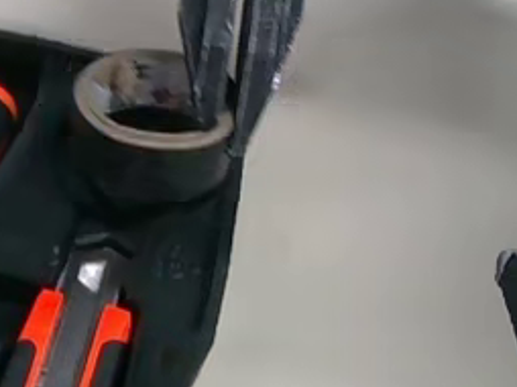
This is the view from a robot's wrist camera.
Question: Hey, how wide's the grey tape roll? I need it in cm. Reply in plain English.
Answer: My estimate is 4.8 cm.

